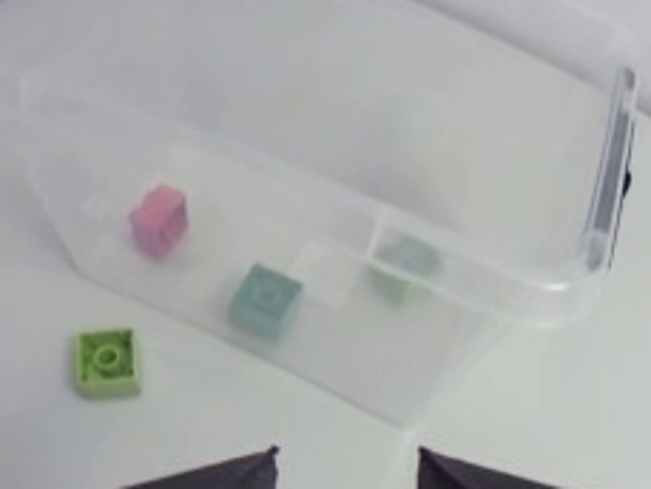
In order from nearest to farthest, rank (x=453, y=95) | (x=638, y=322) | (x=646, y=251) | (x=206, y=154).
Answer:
1. (x=206, y=154)
2. (x=453, y=95)
3. (x=638, y=322)
4. (x=646, y=251)

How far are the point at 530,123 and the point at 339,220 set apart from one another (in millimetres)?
177

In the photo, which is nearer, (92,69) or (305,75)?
(92,69)

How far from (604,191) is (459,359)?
0.086 meters

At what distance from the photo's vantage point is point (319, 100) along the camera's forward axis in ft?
1.227

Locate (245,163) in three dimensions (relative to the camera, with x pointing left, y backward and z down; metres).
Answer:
(0.025, -0.202, -0.026)

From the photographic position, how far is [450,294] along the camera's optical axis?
191 mm

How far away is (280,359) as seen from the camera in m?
0.336

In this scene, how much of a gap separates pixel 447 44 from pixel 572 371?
0.204m

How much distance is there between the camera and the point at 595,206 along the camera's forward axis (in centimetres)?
22.2

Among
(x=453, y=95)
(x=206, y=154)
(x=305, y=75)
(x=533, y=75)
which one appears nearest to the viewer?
(x=206, y=154)

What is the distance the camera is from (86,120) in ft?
0.702

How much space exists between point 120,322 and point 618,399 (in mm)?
300

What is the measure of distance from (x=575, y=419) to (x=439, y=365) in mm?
143

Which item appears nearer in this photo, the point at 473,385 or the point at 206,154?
the point at 206,154

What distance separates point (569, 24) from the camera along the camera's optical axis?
287mm

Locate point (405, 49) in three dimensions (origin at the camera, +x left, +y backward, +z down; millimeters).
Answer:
(-41, -330, -104)

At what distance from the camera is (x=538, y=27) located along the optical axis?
0.294 m

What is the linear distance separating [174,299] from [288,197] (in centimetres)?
16.2

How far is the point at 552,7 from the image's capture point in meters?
0.286

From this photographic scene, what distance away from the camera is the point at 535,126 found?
0.328m

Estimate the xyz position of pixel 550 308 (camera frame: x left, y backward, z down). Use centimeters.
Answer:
(-6.6, -18.2, 1.8)
